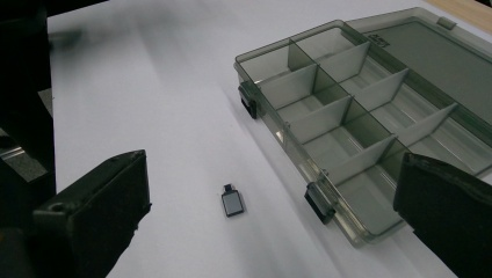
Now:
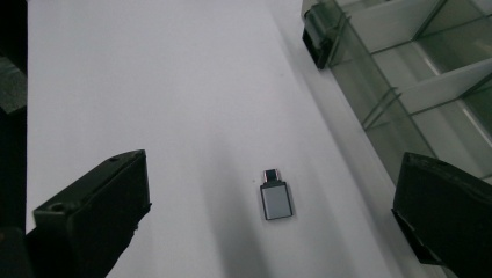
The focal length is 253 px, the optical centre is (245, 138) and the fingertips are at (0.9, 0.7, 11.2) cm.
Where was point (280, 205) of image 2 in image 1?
[235, 205]
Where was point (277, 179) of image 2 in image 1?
[232, 189]
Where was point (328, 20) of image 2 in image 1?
[250, 90]
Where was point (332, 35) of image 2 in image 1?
[254, 98]
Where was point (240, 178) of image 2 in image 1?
[208, 193]
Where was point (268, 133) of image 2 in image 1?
[224, 162]
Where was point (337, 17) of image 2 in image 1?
[254, 88]
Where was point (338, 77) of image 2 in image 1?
[266, 122]
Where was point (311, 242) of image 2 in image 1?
[258, 227]
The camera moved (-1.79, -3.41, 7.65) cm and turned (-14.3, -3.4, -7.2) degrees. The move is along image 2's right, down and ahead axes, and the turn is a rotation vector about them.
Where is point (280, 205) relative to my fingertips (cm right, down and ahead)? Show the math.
Same point in image 1: (235, 205)
Lens distortion: small
With the camera's turn undone = (235, 205) rotated by (14.3, 3.4, 7.2) degrees = (246, 140)
Disparity in y = 140 - 205 = -65 px
Pixels from centre = 140 - 138 = 2 px
Depth = (focal length × move down - pixels from centre × move ahead) / disparity = (253 × (-3.41) - 2 × 7.65) / (-65) = (-862.73 - 15.3) / (-65) = -878.03 / (-65) = 13.5 cm
Right of the camera = (x - centre x) × depth / focal length = (280 - 245) × 13.5 / 253 = 1.9 cm
Down from the camera = (y - centre y) × depth / focal length = (205 - 138) × 13.5 / 253 = 3.6 cm
Offset = (right, down, depth) - fingertips = (1.9, 3.6, 13.5) - (0.9, 0.7, 11.2) = (1.0, 2.9, 2.3) cm
Between the fingers? no
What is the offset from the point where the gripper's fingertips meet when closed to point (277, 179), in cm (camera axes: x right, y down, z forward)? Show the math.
Same point in image 1: (232, 189)
Lens distortion: small
With the camera's turn undone = (232, 189) rotated by (14.3, 3.4, 7.2) degrees = (245, 124)
Disparity in y = 124 - 179 = -55 px
Pixels from centre = 124 - 138 = -14 px
Depth = (focal length × move down - pixels from centre × move ahead) / disparity = (253 × (-3.41) - (-14) × 7.65) / (-55) = (-862.73 - (-107.1)) / (-55) = -755.63 / (-55) = 13.7 cm
Right of the camera = (x - centre x) × depth / focal length = (277 - 245) × 13.7 / 253 = 1.7 cm
Down from the camera = (y - centre y) × depth / focal length = (179 - 138) × 13.7 / 253 = 2.2 cm
Offset = (right, down, depth) - fingertips = (1.7, 2.2, 13.7) - (0.9, 0.7, 11.2) = (0.8, 1.5, 2.5) cm
Between the fingers? no
